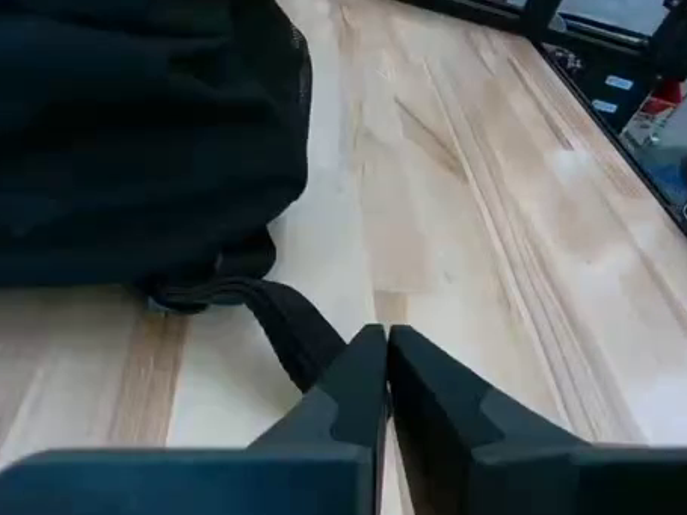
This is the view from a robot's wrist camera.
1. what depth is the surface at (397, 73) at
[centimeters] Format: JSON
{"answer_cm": 45.4}
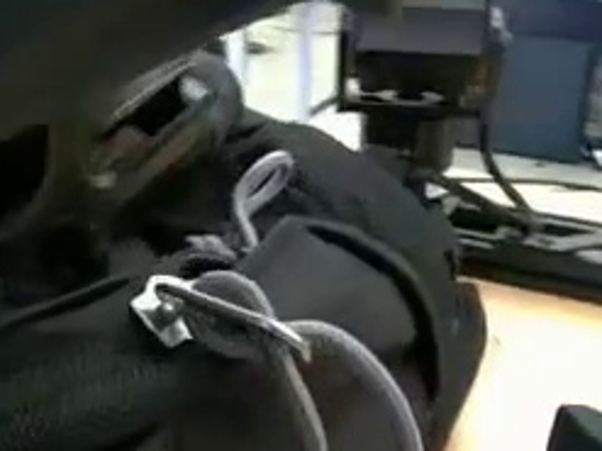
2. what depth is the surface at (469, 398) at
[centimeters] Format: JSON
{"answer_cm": 33.8}
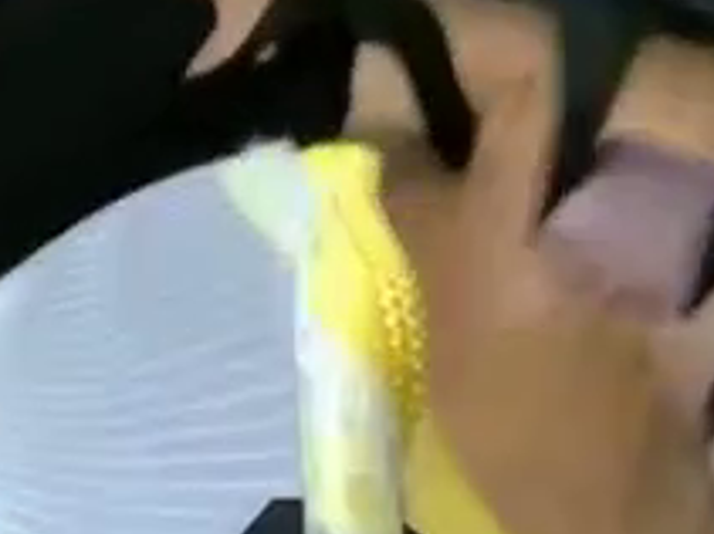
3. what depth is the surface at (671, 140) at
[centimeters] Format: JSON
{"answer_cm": 43.6}
